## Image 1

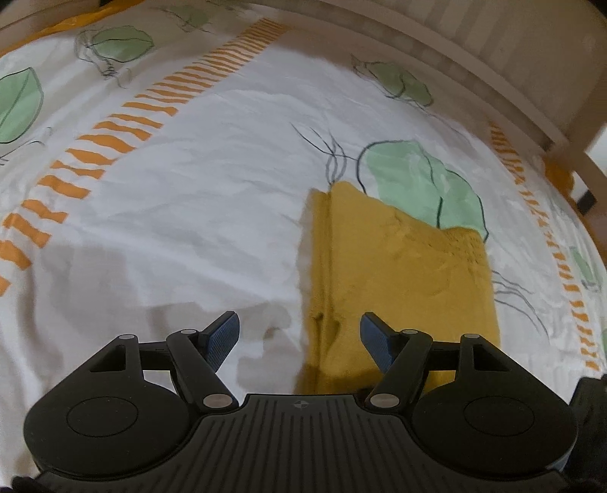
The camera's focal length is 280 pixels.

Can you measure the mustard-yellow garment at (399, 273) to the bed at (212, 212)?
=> I get 17.7 centimetres.
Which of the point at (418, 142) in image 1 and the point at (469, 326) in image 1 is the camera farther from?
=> Farther: the point at (418, 142) in image 1
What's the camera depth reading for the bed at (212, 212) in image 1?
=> About 23.8 centimetres.
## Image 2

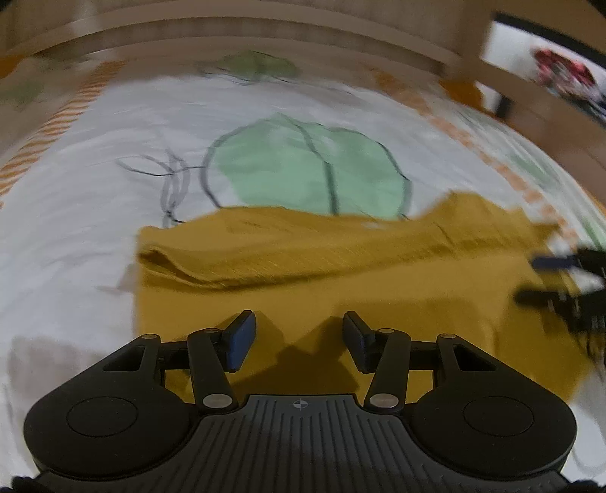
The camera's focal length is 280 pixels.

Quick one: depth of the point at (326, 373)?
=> I'd estimate 13.0 centimetres.
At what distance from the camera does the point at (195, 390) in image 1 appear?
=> Roughly 6.4 centimetres from the viewpoint.
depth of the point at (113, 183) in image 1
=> Somewhere near 22.2 centimetres.
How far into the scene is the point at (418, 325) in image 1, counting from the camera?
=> It's roughly 22.2 centimetres from the lens.
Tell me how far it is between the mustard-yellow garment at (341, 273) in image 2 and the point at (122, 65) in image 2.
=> Approximately 79.7 centimetres.
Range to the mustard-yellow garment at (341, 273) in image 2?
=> I'd say 17.8 centimetres.
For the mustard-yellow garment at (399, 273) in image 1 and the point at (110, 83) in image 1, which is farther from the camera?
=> The point at (110, 83) in image 1, I'd say.
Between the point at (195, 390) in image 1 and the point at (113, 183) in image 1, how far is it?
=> roughly 24.1 centimetres
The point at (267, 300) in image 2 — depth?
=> Somewhere near 16.0 centimetres.
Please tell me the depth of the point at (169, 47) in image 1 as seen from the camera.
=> The camera is 41.2 centimetres from the point at (169, 47) in image 1.
